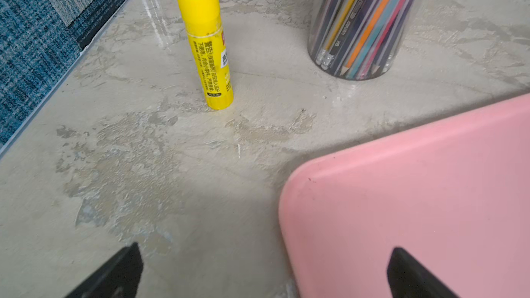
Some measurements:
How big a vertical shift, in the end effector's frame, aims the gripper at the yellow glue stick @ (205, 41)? 53 mm up.
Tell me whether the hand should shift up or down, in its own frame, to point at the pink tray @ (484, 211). Down.
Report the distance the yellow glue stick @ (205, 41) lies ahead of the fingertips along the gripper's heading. 106 mm.
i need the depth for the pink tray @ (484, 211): 162 mm.
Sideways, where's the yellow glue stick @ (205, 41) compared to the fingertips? 38 mm left.
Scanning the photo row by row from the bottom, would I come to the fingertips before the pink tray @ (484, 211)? Yes.
